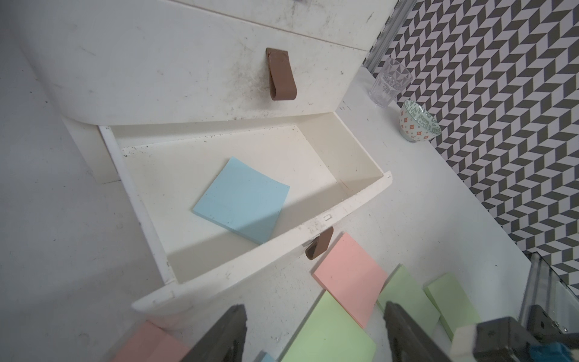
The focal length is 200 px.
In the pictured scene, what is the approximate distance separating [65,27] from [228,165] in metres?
0.159

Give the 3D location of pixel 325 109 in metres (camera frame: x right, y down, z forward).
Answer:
(0.025, -0.107, 0.274)

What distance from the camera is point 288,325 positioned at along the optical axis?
7.58 inches

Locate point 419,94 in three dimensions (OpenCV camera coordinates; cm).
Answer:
(36.7, -30.8, 66.4)

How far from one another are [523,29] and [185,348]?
0.823m

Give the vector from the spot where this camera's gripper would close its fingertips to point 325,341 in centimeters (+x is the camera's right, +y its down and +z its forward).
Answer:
(1.8, 8.4, 10.4)

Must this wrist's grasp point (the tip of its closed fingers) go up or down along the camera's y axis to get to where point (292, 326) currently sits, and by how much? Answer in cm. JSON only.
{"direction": "down", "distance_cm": 6.8}

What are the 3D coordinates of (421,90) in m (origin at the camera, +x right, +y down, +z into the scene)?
(0.370, -0.315, 0.657)

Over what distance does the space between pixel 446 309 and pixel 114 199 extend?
1.353ft

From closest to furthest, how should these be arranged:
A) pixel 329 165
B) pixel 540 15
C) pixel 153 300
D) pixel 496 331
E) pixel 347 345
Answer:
pixel 153 300, pixel 496 331, pixel 347 345, pixel 329 165, pixel 540 15

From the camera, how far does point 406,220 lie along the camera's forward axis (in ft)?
1.174

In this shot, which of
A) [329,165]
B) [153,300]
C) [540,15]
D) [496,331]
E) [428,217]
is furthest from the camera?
[540,15]

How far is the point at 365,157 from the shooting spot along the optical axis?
0.269m

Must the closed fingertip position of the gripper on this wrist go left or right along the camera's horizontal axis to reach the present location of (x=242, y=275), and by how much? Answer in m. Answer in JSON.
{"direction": "left", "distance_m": 0.041}

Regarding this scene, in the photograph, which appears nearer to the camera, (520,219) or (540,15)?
(540,15)

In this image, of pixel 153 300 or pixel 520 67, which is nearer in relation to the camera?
pixel 153 300

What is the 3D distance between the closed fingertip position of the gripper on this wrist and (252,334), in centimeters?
11.5

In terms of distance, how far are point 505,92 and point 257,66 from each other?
2.192ft

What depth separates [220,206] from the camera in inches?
8.50

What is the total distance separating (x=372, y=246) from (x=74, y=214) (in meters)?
0.316

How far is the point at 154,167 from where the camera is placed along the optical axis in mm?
210

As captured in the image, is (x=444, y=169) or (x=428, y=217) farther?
(x=444, y=169)

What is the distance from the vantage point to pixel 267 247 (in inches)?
5.67

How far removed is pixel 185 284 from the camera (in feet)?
0.363

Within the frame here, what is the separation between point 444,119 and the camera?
629 mm

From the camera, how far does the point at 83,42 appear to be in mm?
102

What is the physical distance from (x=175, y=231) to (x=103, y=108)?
10.4 cm
